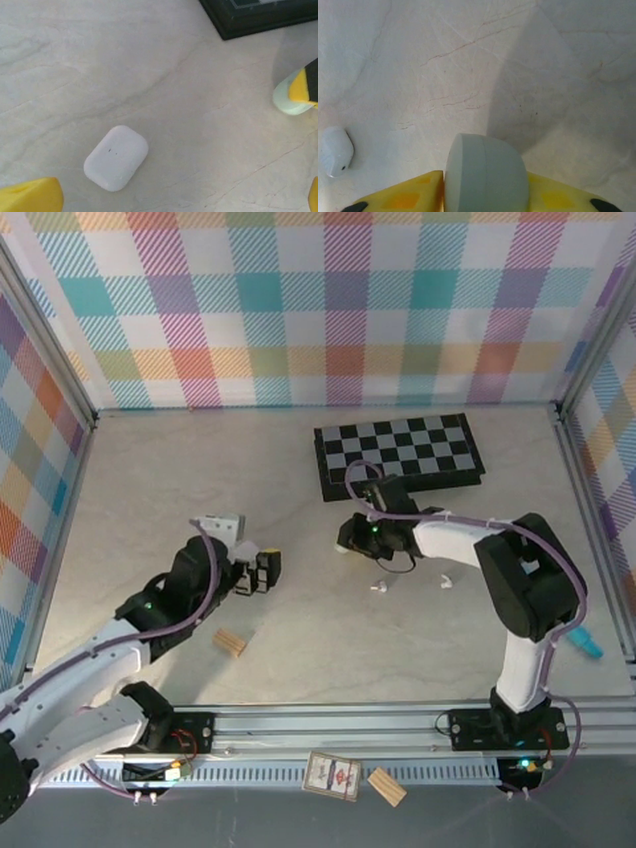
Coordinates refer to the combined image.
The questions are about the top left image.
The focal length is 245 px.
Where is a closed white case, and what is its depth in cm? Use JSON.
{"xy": [115, 158], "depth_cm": 22.5}
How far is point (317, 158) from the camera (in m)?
0.273
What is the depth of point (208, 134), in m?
0.271
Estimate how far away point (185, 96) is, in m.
0.292
